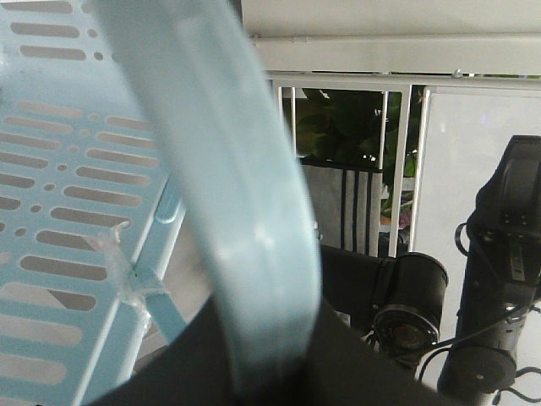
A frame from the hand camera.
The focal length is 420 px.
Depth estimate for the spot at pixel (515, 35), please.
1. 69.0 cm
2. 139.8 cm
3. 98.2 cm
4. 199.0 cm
3. 98.2 cm

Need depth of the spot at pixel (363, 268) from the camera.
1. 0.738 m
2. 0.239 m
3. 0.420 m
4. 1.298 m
3. 0.420 m

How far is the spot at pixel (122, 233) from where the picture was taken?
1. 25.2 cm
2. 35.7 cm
1. 25.2 cm

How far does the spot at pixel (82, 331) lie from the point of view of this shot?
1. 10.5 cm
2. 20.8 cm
2. 20.8 cm

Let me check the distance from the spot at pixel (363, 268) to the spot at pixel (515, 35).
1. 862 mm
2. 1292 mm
1. 862 mm

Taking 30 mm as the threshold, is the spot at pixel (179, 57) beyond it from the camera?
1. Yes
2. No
1. Yes

